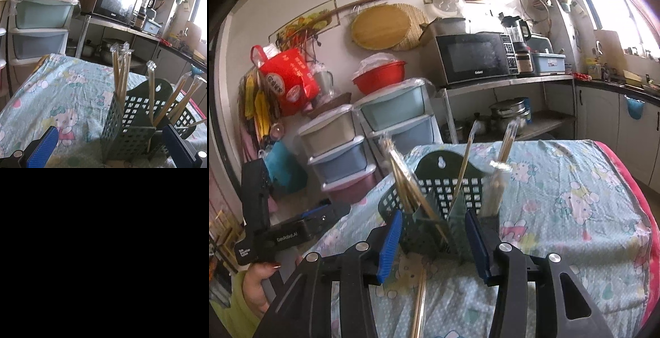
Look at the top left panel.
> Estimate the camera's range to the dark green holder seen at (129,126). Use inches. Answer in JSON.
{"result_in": 6.8}
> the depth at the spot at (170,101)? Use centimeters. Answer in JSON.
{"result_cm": 22.9}
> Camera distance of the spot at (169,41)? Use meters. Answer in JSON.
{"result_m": 1.780}
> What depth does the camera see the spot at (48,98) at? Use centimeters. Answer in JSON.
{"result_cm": 32.6}
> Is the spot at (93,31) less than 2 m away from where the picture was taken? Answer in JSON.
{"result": true}
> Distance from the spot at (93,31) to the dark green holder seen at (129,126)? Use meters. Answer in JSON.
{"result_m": 1.152}
